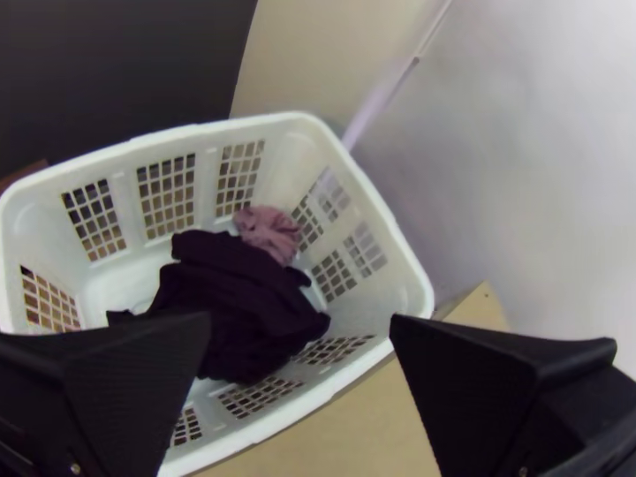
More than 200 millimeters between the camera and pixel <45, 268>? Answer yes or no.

yes

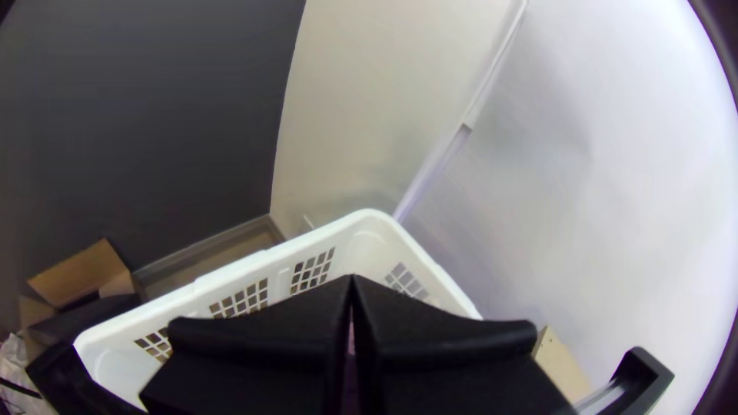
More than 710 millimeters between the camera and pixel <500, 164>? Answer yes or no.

no

